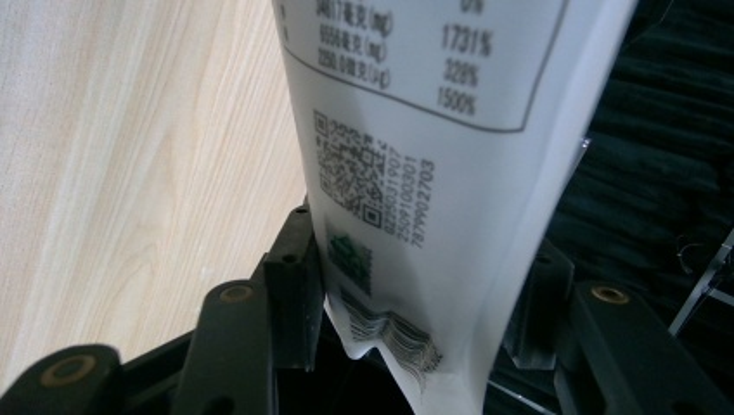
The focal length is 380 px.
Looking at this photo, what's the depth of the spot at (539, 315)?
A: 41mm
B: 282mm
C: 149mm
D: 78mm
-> D
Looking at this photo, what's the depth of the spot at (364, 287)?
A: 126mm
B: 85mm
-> B
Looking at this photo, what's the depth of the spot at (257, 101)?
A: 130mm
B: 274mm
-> B
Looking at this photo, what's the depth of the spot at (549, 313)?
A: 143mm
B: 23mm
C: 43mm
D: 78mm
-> D
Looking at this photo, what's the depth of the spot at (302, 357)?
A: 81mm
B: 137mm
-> A
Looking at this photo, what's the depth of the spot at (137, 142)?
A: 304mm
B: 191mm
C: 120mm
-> B
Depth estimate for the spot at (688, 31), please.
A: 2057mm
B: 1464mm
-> B
